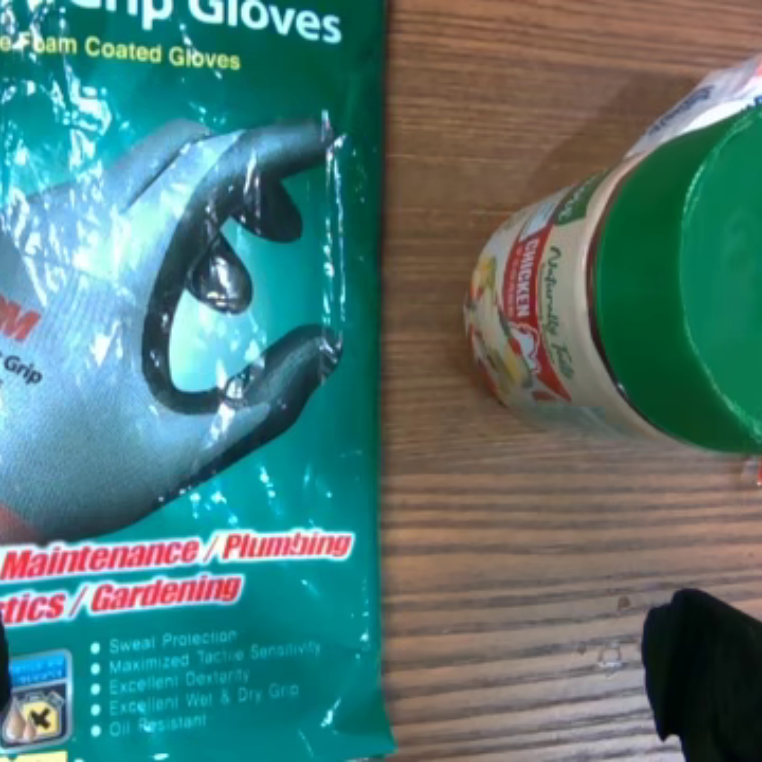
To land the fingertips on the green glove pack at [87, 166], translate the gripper 6cm to the left, 5cm up and 9cm forward.
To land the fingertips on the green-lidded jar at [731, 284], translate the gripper 7cm to the right, 4cm up and 4cm forward.
